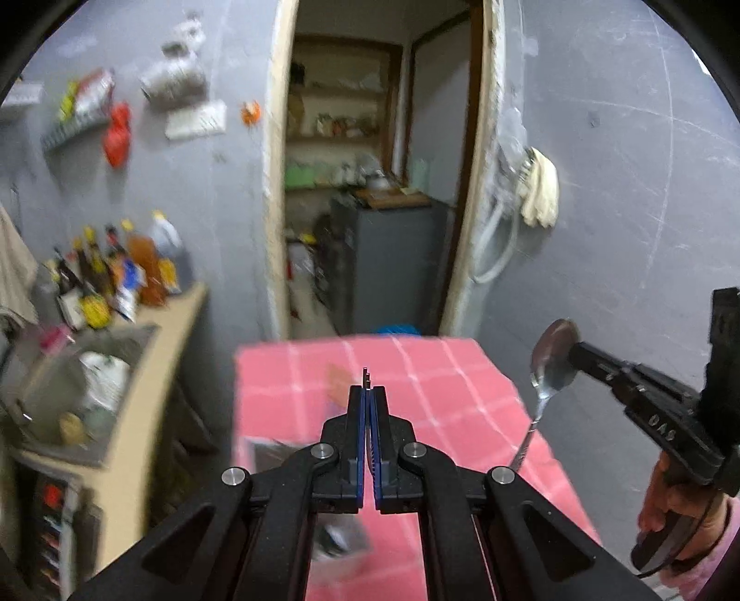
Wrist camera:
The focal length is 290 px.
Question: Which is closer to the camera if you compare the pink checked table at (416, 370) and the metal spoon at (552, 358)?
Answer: metal spoon

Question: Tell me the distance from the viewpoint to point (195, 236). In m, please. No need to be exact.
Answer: 0.70

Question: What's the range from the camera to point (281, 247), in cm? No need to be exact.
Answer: 83

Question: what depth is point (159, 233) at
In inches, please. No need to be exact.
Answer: 24

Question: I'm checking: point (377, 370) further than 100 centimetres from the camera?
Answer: No

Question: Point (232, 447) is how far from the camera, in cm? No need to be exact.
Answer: 110

